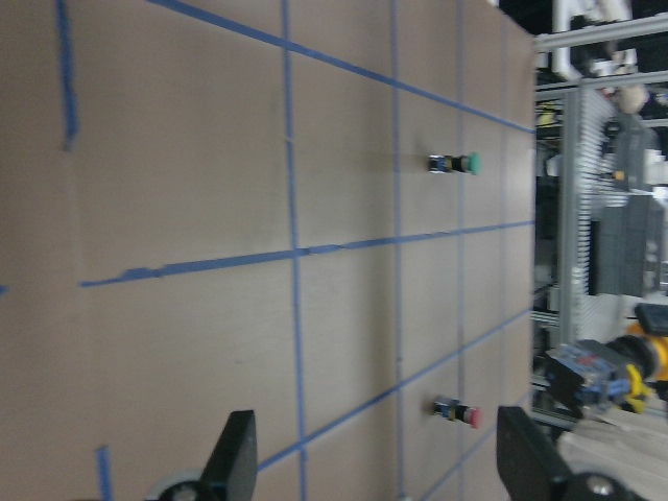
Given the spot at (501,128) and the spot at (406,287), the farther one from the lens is the spot at (501,128).
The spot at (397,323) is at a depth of 790 millimetres.
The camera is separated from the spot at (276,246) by 560 millimetres.
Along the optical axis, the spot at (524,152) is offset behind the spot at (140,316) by 787 millimetres.
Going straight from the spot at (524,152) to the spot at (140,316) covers 1065 millimetres.
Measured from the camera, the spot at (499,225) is 1119 millimetres away.
